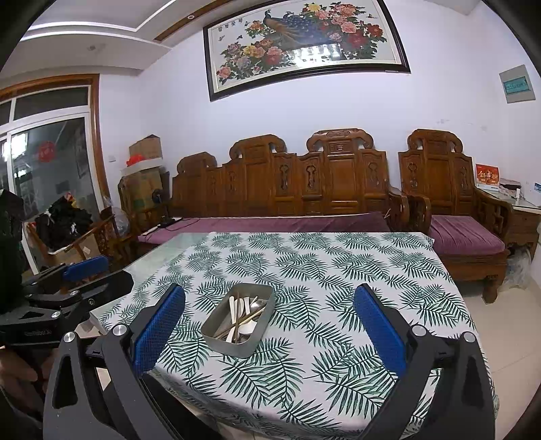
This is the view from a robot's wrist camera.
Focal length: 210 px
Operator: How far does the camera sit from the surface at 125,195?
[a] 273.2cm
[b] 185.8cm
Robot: [b] 185.8cm
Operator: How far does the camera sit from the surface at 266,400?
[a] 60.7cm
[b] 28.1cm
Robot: [b] 28.1cm
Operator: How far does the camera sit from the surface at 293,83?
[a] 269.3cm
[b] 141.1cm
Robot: [b] 141.1cm
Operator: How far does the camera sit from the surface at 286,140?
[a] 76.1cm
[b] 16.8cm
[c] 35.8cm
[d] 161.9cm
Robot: [d] 161.9cm
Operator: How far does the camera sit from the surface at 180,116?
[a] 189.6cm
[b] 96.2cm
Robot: [a] 189.6cm
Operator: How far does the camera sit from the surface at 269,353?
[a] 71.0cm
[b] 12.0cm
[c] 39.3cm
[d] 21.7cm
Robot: [c] 39.3cm
